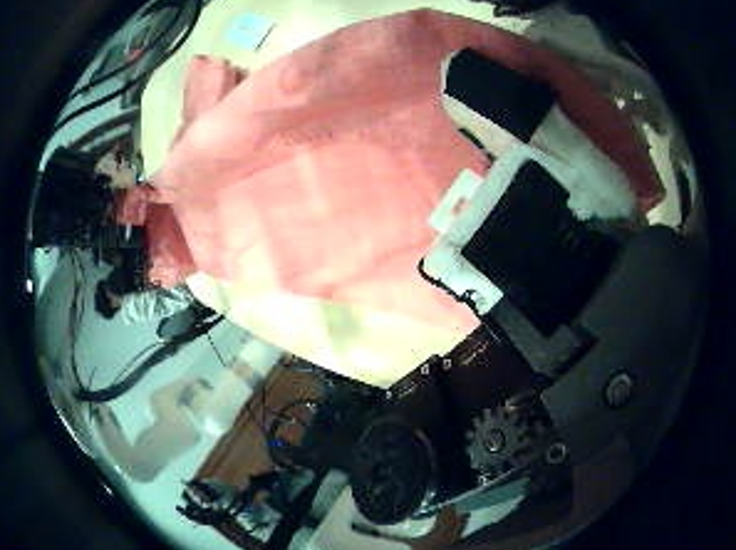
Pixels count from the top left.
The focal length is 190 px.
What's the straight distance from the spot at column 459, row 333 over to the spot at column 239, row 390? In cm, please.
48.5 centimeters.

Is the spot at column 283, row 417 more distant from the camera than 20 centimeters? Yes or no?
Yes.

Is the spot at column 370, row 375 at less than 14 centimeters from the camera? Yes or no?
No.

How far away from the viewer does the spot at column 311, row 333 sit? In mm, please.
312 millimeters.

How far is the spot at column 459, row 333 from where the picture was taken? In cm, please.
19.4 centimeters.

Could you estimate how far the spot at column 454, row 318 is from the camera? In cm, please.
18.4 centimeters.

